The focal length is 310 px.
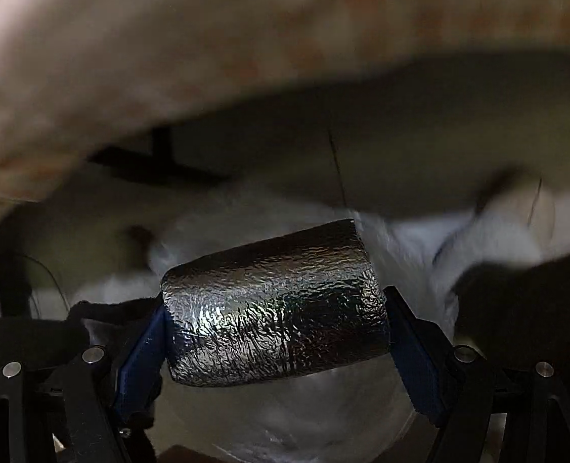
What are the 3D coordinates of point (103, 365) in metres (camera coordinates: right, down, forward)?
(-0.046, 0.036, 0.065)

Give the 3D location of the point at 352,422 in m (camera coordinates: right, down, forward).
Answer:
(0.071, 0.199, 0.273)

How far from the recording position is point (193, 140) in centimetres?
47.9

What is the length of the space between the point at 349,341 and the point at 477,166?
0.364 m

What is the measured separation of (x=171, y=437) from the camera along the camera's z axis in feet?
1.444

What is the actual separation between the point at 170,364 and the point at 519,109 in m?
0.477

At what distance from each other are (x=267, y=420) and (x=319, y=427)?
5.5 cm

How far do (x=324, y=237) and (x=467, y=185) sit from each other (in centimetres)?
33.8

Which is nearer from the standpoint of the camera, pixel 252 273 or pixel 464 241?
pixel 252 273

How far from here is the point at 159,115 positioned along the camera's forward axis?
9.3 centimetres

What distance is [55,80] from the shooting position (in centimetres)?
5.7

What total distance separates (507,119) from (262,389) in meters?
0.468

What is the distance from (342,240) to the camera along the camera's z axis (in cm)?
10.0

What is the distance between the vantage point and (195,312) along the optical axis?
9.6 centimetres

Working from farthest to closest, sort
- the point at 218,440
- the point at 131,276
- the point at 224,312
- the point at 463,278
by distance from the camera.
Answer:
the point at 131,276
the point at 463,278
the point at 218,440
the point at 224,312

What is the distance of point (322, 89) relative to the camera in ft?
1.349

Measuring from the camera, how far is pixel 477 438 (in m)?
0.043

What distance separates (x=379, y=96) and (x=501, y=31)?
0.354 metres

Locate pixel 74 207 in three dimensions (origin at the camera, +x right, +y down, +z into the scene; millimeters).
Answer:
(-433, -42, 534)

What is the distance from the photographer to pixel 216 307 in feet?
0.312

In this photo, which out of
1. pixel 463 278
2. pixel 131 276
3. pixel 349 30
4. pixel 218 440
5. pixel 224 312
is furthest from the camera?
pixel 131 276

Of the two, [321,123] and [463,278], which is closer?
[463,278]

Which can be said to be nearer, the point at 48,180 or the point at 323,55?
the point at 323,55
